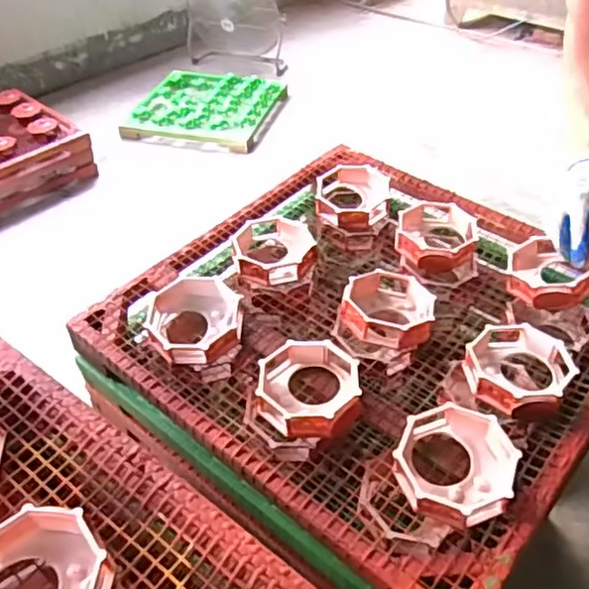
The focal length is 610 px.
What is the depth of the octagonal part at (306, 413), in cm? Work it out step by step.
Edges: (254, 392), (362, 392)
Physical size ~ 12.7 cm
Apparent size = 362 - 254 = 108 px
Depth = focal length * physical size / apparent size = 610 * 12.7 / 108 = 71.7 cm
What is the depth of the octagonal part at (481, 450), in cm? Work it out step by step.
Edges: (392, 456), (522, 456)
Physical size ~ 13.6 cm
Apparent size = 522 - 392 = 130 px
Depth = focal length * physical size / apparent size = 610 * 13.6 / 130 = 63.8 cm
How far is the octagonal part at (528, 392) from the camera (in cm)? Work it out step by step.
Edges: (462, 370), (579, 370)
Physical size ~ 14.1 cm
Apparent size = 579 - 462 = 117 px
Depth = focal length * physical size / apparent size = 610 * 14.1 / 117 = 73.5 cm
